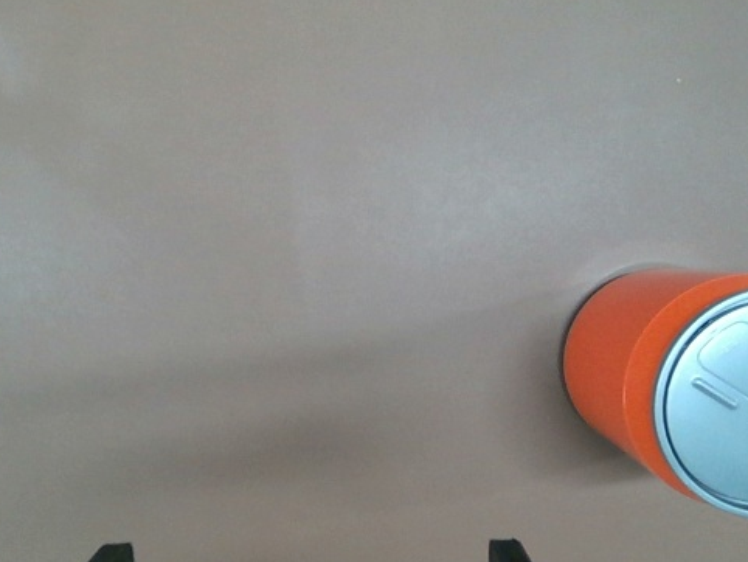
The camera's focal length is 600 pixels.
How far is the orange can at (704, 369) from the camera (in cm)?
45.5
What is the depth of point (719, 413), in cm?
42.8
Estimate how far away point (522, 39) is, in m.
0.585
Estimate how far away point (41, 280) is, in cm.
65.1
